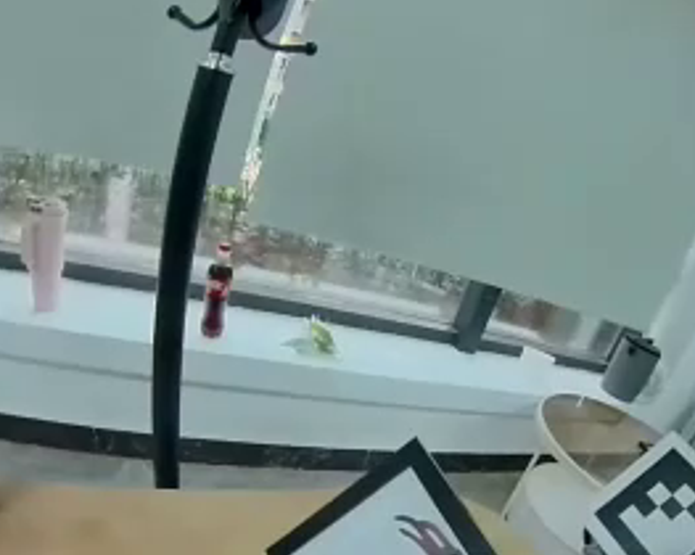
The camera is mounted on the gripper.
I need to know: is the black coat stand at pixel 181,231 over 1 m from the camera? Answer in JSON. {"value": false}
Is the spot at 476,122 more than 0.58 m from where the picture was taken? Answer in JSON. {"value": true}
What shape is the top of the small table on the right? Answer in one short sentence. The table top is round.
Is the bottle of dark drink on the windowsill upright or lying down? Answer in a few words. Standing upright
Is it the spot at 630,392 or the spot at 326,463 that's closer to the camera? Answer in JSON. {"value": "spot at 326,463"}
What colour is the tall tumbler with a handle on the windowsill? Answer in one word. Pink
